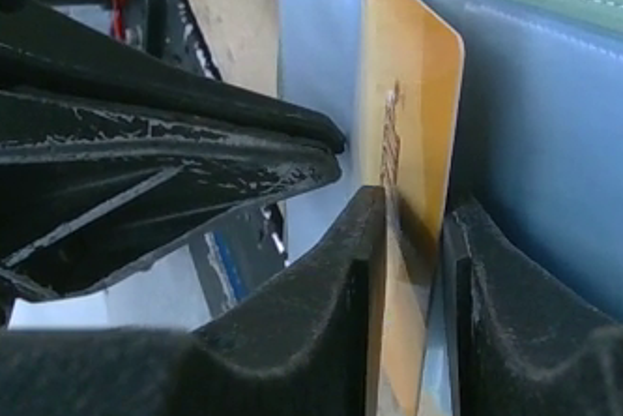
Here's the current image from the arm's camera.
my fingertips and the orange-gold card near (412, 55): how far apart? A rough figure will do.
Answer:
3 cm.
